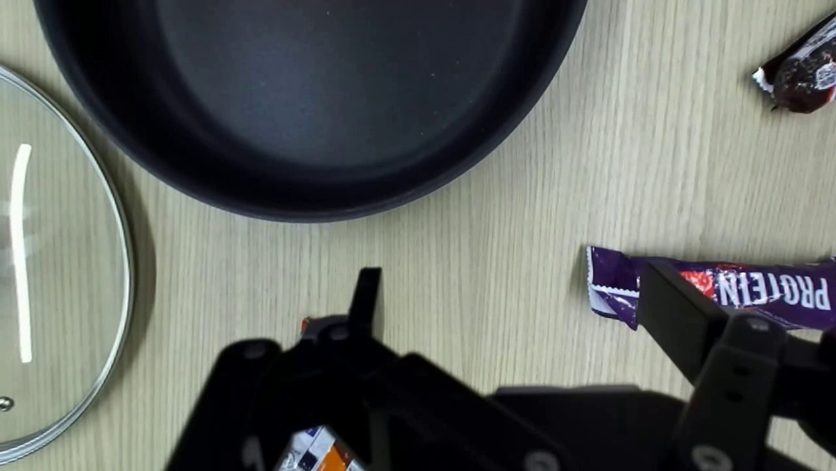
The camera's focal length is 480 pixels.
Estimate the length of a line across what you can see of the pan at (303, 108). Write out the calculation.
Actual size ≈ 22.1 cm
Edge pixels: (87, 110), (529, 110)
Size in the image = 529 − 87 = 442 px
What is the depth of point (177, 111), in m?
0.286
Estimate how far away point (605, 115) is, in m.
0.279
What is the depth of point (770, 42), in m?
0.268
